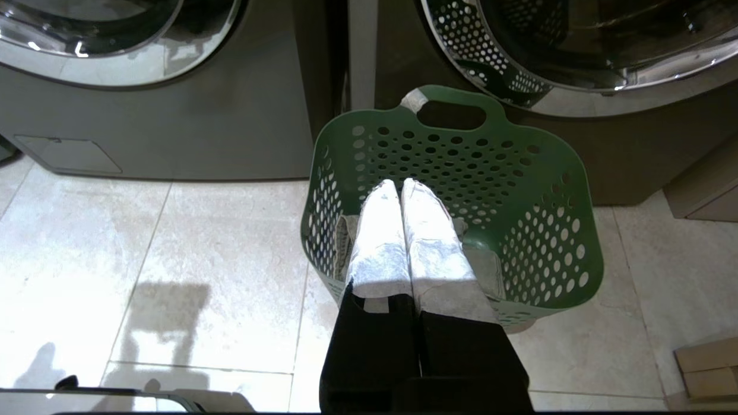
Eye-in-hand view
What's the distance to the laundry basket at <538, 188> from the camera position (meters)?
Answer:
Depth: 0.640 meters.
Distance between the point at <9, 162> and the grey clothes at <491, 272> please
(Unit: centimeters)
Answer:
Just about 108.8 centimeters.
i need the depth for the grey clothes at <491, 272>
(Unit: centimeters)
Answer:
I'd estimate 74.0 centimeters.
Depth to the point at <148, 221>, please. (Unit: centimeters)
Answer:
Estimated at 81.4 centimeters.
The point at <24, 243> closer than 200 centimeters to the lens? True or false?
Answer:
true
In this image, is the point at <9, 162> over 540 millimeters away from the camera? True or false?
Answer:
true
